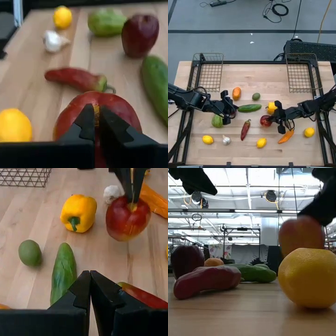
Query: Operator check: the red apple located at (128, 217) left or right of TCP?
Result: That's right.
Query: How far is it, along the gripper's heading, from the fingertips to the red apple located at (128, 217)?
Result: 157 mm or so.
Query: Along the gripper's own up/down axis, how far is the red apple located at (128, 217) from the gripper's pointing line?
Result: A correction of 27 mm up.
